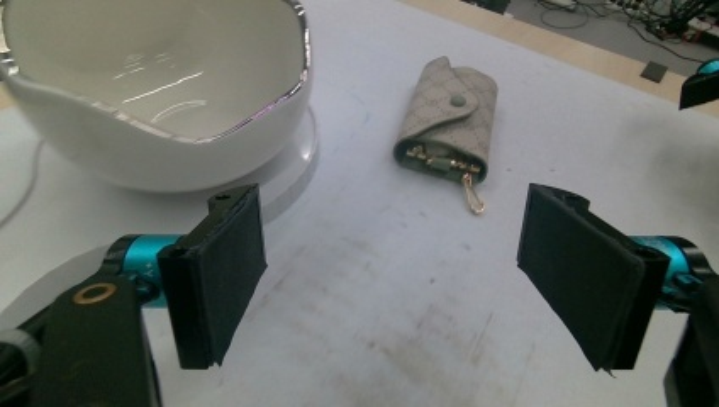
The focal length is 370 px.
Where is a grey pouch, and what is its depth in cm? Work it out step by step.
Position in the image: (445, 134)
Opposite edges: (405, 115), (488, 145)
Span in pixels = sqrt((488 - 405)^2 + (145 - 115)^2) = 88 px
Real span: about 5.8 cm
Depth = focal length * real span / span in pixels = 370 * 5.8 / 88 = 24.4 cm
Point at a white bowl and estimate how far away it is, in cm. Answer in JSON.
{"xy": [158, 85], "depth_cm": 21.8}
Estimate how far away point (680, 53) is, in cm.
170.4
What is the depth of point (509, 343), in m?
0.18
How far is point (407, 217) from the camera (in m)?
0.22
